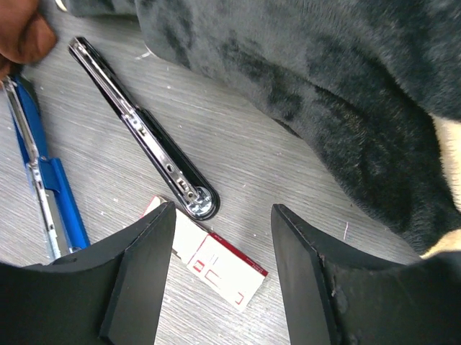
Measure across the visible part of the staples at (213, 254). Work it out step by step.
Real size ≈ 4.5 cm
Endpoints: (197, 276), (225, 239)
Size in the image = √((225 − 197)² + (276 − 239)²) = 46 px
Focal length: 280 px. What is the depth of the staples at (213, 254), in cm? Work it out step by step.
Depth = focal length × real size ÷ size in the image = 280 × 4.5 ÷ 46 = 27.4 cm
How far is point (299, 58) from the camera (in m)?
0.156
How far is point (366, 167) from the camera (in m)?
0.154
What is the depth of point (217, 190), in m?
0.301
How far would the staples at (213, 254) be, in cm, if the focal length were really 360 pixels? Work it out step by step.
Depth = focal length × real size ÷ size in the image = 360 × 4.5 ÷ 46 = 35.2 cm
